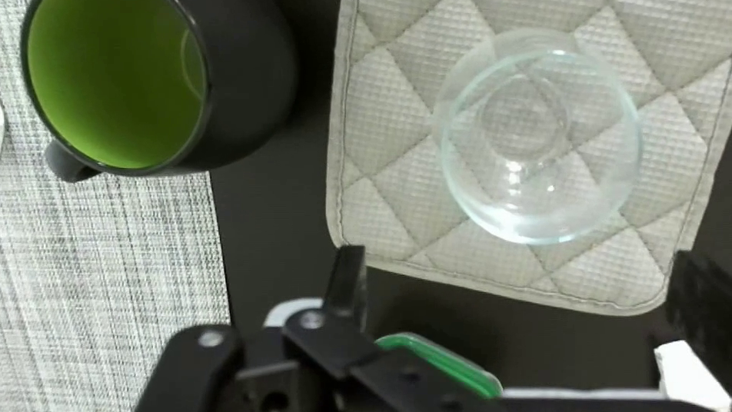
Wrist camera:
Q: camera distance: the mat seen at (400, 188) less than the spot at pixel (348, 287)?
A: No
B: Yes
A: A: No
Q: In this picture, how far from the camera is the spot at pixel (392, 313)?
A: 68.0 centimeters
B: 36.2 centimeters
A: B: 36.2 centimeters
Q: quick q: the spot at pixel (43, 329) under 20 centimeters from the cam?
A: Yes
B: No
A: B: No
